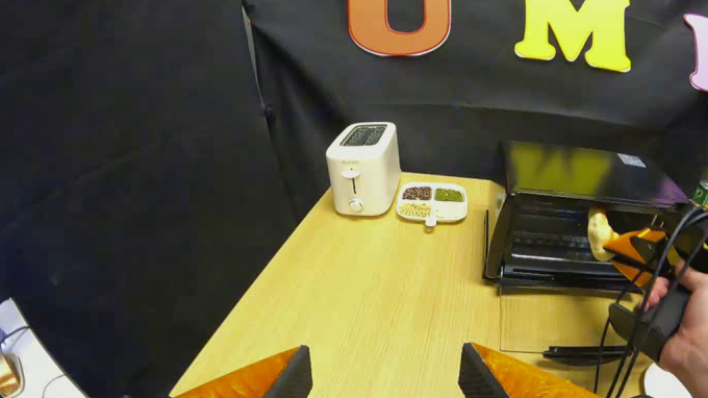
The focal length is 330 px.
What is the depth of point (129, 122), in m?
0.483
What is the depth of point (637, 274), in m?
0.286
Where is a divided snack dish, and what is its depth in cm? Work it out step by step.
Position in the image: (431, 202)
Edges: (395, 204), (469, 204)
Size in the image = 469 - 395 = 74 px
Real size ~ 15.5 cm
Depth = focal length * real size / size in the image = 330 * 15.5 / 74 = 69.1 cm
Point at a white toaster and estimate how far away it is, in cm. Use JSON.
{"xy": [362, 168], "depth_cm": 59.8}
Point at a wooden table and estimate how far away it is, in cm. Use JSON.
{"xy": [377, 298], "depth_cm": 48.0}
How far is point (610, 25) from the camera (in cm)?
59.2
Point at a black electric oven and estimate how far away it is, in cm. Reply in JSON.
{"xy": [580, 189], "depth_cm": 40.0}
